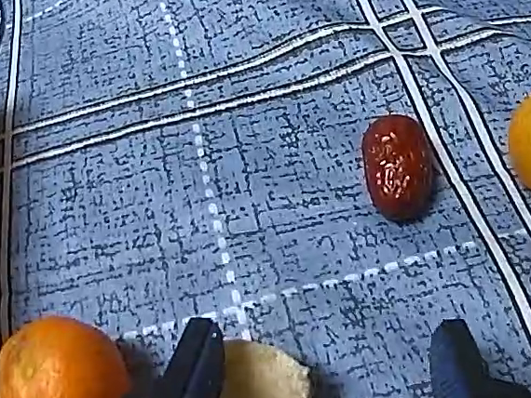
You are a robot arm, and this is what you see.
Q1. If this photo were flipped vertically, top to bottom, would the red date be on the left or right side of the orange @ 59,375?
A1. right

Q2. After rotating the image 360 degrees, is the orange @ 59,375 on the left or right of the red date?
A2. left

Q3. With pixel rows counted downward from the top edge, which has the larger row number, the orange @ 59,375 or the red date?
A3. the orange

